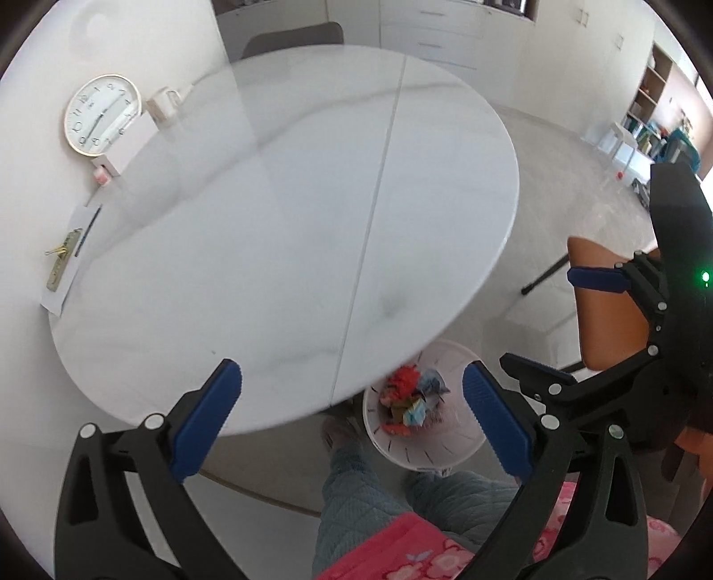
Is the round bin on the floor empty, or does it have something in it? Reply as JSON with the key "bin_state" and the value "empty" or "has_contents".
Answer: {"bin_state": "has_contents"}
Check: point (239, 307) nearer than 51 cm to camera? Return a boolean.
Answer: true
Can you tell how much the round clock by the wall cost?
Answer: No, the clock's price can't be told from this photo.
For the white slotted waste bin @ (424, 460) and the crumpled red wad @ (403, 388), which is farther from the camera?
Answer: The crumpled red wad, I'd say.
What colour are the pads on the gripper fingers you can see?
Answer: Dark blue
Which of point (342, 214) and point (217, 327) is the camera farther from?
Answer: Point (342, 214) is deeper.
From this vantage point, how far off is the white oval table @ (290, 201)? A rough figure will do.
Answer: About 38 cm.
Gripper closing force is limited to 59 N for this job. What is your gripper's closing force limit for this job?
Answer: The closing force limit for this job is 59 N.
